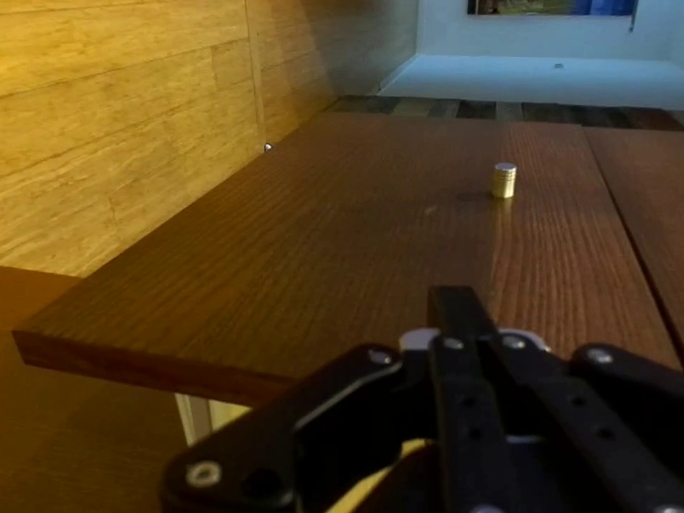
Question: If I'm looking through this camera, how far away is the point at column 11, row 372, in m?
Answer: 0.50

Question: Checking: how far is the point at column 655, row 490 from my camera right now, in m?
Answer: 0.07

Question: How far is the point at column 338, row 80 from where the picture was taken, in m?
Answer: 2.86

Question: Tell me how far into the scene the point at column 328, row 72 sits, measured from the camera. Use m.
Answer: 2.66

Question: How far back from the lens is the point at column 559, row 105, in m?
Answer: 2.84

